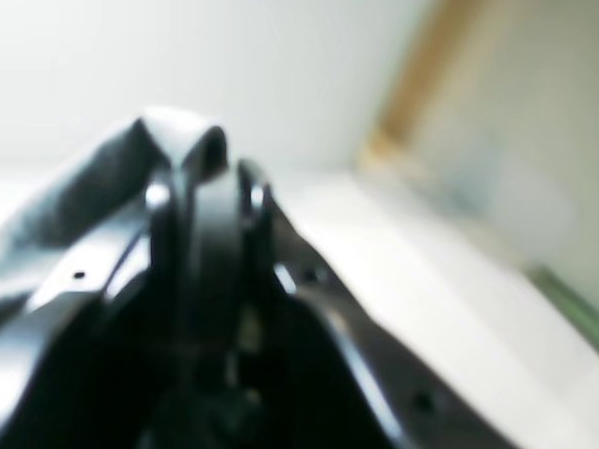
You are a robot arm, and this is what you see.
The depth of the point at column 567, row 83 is 69.6 centimetres.
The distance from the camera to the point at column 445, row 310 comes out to 63.6 centimetres.
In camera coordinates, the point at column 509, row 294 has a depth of 68.8 centimetres.
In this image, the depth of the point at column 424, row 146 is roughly 88.4 centimetres.
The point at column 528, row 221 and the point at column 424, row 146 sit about 19.8 centimetres from each other.
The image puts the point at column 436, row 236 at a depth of 75.8 centimetres.
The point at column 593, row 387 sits 59.3 centimetres from the camera.
